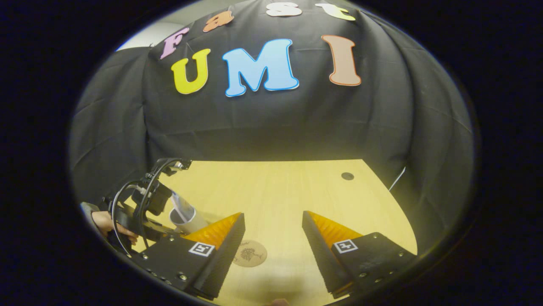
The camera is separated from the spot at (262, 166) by 23.5 in.
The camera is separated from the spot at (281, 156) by 25.0 in.
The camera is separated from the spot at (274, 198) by 15.8 in.
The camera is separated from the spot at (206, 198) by 15.9 in.
